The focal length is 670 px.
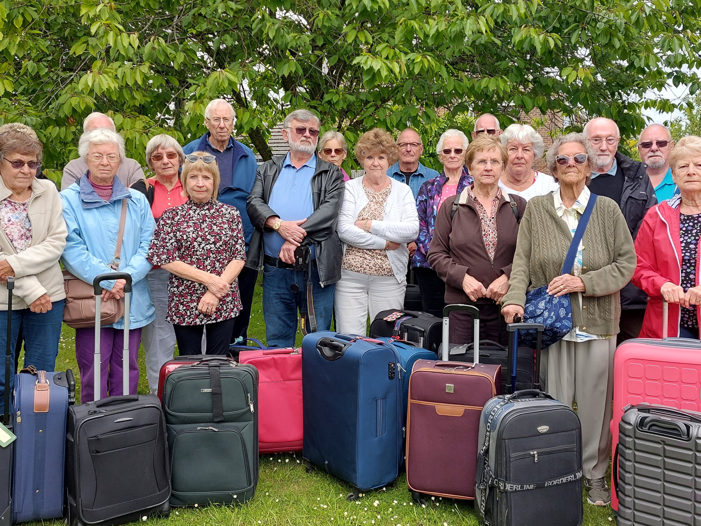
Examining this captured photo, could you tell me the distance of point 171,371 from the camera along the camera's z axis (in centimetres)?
375

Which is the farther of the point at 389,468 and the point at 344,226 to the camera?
the point at 344,226

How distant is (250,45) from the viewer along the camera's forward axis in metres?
7.11

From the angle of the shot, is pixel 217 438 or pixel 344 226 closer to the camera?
pixel 217 438

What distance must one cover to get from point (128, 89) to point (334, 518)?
4533 mm

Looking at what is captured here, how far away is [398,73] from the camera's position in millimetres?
5877

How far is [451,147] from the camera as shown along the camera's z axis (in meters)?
5.24

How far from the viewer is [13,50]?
6.11m

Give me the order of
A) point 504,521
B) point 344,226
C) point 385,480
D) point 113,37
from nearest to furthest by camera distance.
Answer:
point 504,521, point 385,480, point 344,226, point 113,37

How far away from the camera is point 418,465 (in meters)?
3.71

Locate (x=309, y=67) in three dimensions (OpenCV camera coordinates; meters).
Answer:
(-0.44, -2.10, 7.38)

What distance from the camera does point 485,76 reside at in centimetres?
680

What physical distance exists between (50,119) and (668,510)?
6189mm

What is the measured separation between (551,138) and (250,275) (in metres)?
4.83

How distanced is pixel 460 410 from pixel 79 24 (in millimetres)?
5635

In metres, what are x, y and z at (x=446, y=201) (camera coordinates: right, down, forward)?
(0.64, -0.41, 4.46)

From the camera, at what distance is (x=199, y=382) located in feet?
12.3

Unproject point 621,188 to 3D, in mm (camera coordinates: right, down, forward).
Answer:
(1840, -505, 4535)

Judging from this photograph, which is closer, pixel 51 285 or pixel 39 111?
pixel 51 285

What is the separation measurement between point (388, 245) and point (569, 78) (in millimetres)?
2921

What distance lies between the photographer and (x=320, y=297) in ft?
16.3

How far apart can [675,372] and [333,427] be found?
192 cm

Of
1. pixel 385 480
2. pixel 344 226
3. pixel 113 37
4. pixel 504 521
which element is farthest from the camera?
pixel 113 37
